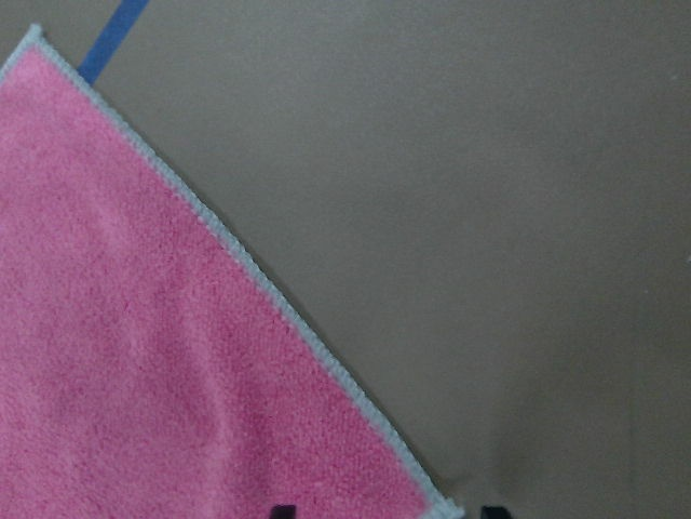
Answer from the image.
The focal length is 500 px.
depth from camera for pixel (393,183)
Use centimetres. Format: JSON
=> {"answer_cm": 16.6}
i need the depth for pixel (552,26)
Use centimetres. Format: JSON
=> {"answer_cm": 15.1}
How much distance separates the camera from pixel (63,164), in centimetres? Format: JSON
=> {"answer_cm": 20.3}
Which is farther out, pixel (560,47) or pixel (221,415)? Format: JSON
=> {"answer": "pixel (221,415)"}
